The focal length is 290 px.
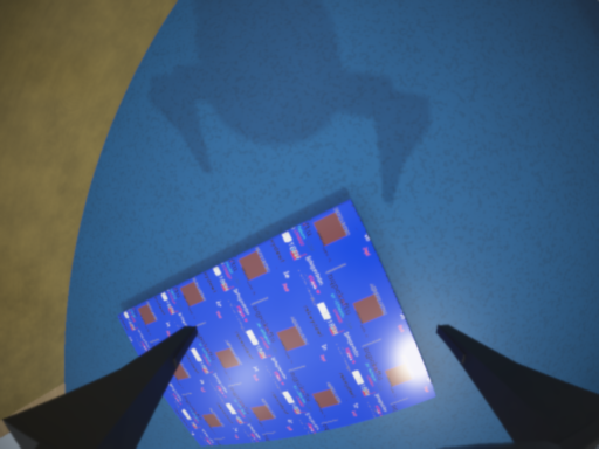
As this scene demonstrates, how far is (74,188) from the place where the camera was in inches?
19.02

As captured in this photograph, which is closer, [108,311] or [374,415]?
[374,415]

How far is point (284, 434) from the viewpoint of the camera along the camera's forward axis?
21.0 centimetres

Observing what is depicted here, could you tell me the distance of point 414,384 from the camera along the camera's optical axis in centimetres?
18.3

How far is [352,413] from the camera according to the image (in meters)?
0.195

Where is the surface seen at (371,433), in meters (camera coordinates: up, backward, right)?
(-0.186, -0.206, 0.064)

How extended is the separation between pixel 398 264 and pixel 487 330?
93 mm

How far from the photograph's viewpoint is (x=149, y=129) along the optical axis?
0.223 metres

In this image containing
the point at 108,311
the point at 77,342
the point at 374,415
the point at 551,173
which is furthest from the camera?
the point at 77,342

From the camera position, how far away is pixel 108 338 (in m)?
0.262

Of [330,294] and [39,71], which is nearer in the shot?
[330,294]

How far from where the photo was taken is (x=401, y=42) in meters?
0.174

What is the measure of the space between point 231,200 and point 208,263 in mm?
54

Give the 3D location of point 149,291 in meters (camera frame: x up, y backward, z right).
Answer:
(-0.062, -0.238, -0.139)

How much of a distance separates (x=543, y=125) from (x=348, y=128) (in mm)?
156

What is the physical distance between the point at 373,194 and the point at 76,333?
15.18 inches

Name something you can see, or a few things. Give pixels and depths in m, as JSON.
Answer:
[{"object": "book", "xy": [287, 337], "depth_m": 0.200}]

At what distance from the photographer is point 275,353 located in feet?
0.666
